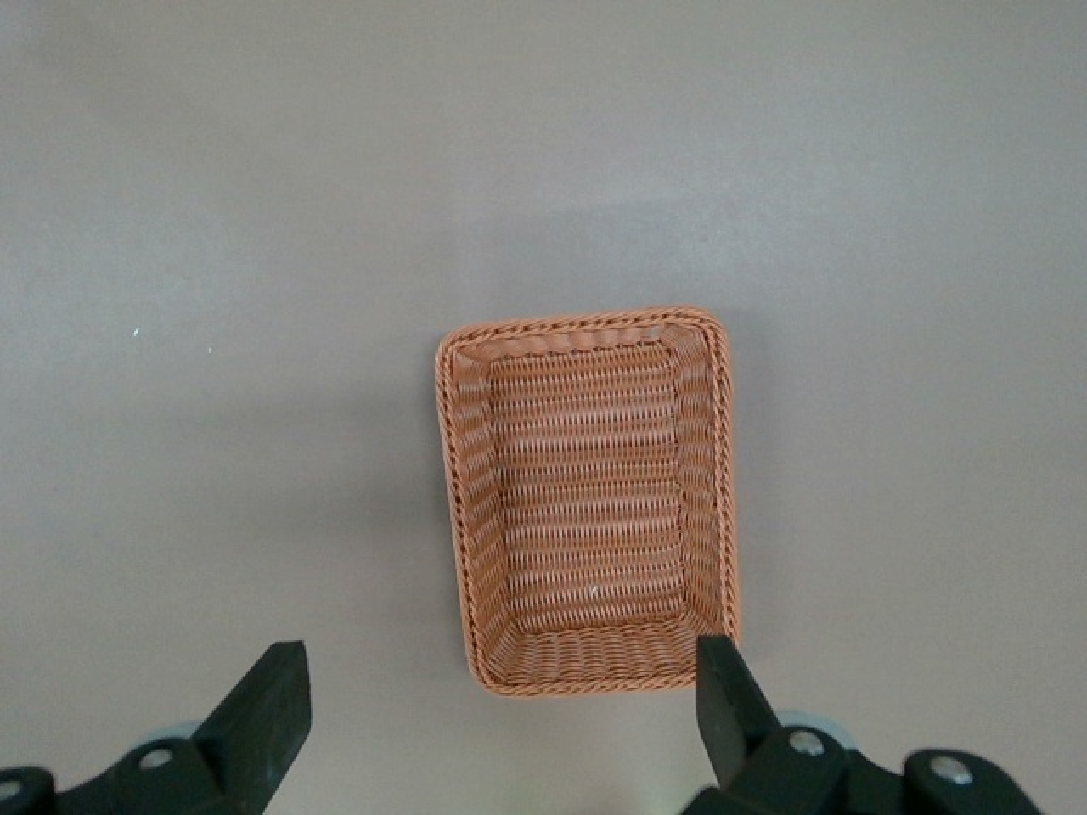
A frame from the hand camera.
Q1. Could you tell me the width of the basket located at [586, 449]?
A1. 24.4 centimeters wide.

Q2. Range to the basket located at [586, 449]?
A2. I'd estimate 61.2 centimeters.

